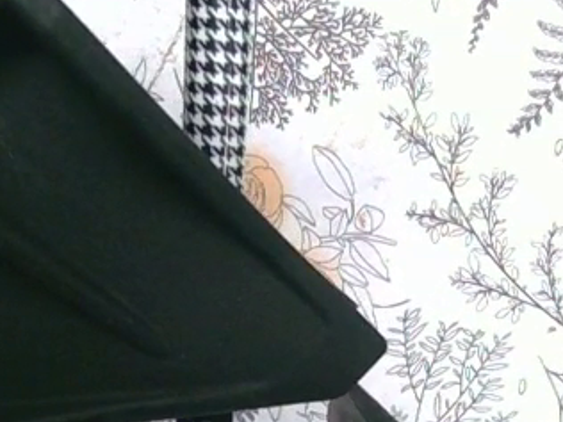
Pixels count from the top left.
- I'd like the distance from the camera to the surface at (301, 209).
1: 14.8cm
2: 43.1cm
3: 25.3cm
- 3
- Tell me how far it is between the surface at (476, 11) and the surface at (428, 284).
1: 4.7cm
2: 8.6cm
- 2
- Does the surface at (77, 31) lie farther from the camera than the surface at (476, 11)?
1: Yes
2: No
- 2
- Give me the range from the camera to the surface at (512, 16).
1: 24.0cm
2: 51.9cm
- 1
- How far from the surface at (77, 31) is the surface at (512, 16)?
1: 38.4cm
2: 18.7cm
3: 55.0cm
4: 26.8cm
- 2
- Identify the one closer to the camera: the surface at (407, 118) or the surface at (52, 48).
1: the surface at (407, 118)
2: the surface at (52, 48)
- 2
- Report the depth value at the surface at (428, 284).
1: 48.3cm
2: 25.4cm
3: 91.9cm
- 2
